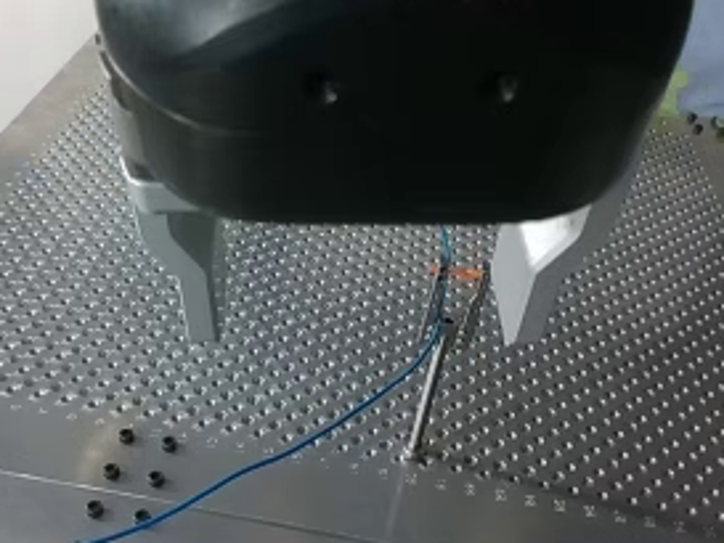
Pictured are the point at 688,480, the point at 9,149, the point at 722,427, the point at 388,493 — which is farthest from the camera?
the point at 9,149

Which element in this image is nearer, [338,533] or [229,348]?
[338,533]

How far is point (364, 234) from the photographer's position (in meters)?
0.78

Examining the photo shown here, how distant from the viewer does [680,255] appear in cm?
81.6

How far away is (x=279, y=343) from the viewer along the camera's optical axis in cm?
63.8

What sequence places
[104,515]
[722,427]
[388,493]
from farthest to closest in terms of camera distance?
[722,427] > [388,493] > [104,515]

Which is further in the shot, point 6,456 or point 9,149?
point 9,149

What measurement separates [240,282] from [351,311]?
0.328 ft

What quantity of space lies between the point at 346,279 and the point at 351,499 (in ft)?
0.77

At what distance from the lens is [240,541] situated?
0.49 m

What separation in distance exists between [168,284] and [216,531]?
0.806 feet

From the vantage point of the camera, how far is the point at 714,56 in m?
1.20

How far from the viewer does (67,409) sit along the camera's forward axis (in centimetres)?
55.4

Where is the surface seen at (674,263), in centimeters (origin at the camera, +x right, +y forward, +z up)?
(30.0, 80.3, 0.7)

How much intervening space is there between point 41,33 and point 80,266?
111.2 cm

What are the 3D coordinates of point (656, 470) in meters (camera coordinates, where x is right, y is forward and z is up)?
(0.209, 0.590, -0.142)

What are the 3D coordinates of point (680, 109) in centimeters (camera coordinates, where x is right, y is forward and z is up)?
(41.6, 110.0, 21.2)

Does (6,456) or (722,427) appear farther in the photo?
(722,427)

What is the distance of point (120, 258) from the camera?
694 millimetres

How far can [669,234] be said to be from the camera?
2.777 ft

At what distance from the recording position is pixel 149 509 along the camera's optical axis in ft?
1.64

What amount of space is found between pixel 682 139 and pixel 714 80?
0.657 ft

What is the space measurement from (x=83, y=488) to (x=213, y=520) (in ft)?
0.29
